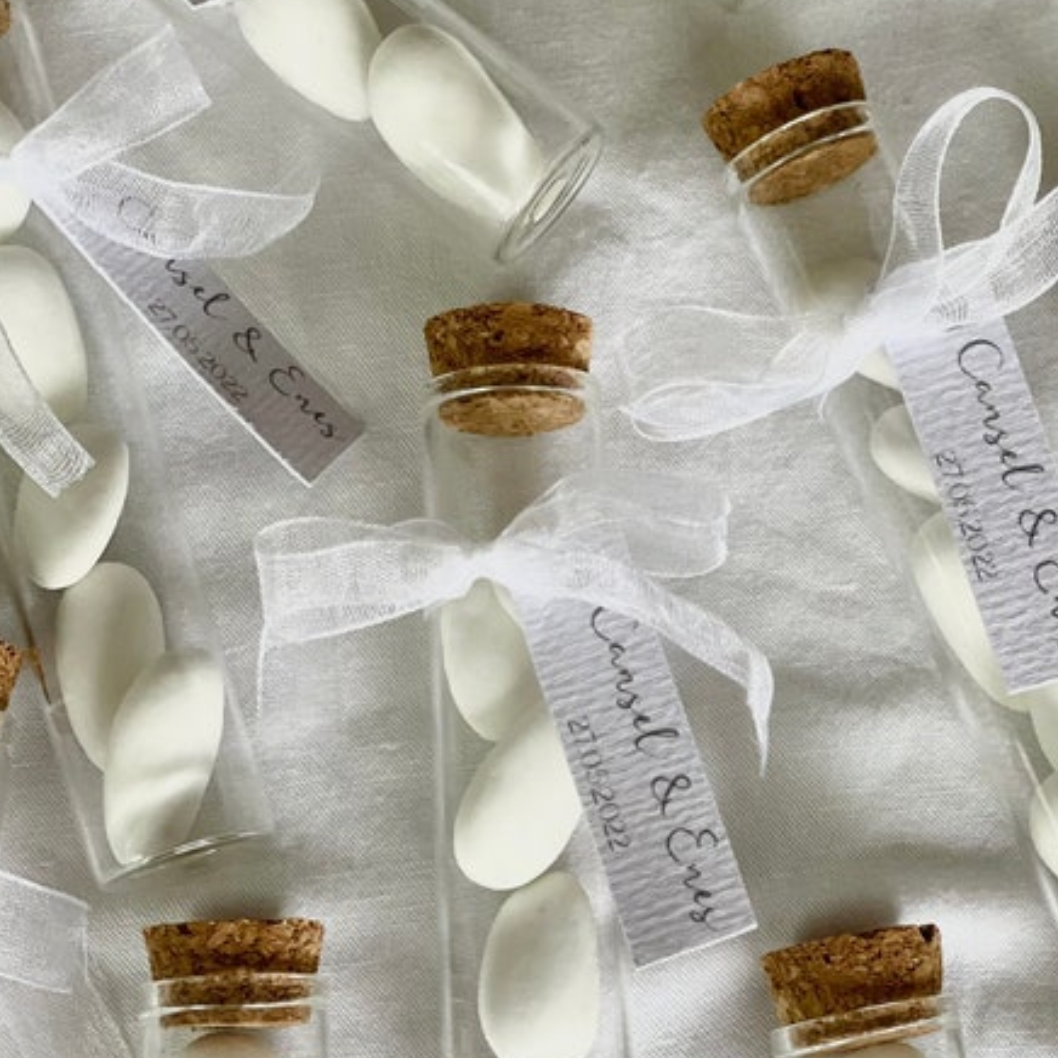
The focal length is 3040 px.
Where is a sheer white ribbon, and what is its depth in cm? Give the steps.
Pixel: (522, 561)
Edges: (260, 566), (717, 566)
Size in the image = 717 - 260 = 457 px
Physical size ≈ 5.6 cm
Depth = focal length * physical size / size in the image = 3040 * 5.6 / 457 = 37.3 cm
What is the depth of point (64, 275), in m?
0.394
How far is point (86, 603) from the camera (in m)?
0.383
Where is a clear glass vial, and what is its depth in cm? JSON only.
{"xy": [1049, 726], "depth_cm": 38.3}
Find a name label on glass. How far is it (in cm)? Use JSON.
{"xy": [1005, 508], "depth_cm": 37.4}
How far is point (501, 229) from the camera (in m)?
0.392
